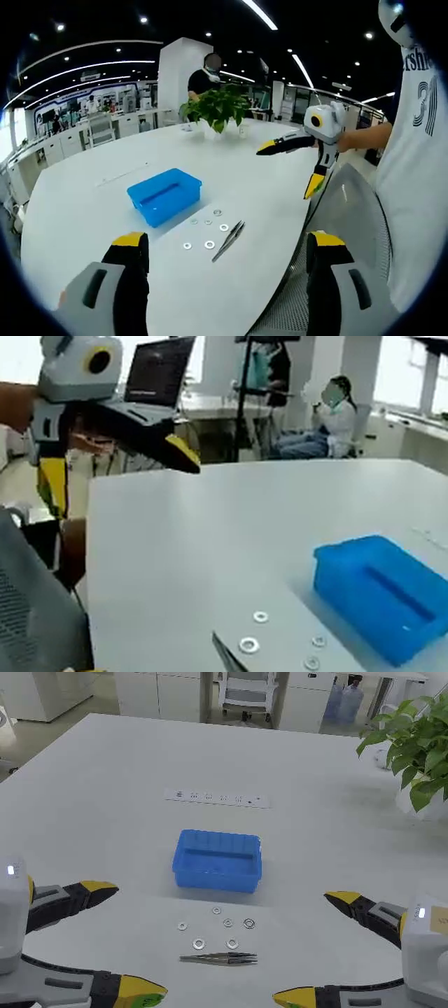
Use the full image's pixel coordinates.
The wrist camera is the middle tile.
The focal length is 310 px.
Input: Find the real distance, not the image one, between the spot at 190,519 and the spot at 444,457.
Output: 346.8 centimetres
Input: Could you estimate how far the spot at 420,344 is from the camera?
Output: 444.3 centimetres
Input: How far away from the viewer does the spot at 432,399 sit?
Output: 481.4 centimetres
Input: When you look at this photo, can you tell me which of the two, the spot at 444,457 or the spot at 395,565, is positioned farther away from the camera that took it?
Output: The spot at 444,457
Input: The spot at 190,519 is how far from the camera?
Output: 54.3 centimetres
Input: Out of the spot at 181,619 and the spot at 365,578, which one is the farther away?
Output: The spot at 365,578
